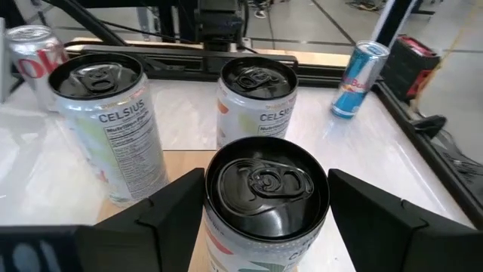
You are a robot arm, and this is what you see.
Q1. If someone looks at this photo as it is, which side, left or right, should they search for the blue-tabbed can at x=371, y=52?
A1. Right.

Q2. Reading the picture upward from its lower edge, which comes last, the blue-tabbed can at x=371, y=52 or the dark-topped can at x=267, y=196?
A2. The blue-tabbed can.

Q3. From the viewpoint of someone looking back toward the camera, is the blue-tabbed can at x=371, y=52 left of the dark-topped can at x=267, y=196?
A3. Yes.

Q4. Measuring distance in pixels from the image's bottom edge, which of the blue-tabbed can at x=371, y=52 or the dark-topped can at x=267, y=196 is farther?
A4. The blue-tabbed can.

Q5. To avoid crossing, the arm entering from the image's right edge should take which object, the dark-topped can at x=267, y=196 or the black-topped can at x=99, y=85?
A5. The dark-topped can.

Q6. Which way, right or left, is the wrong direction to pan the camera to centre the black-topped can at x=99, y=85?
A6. Right.

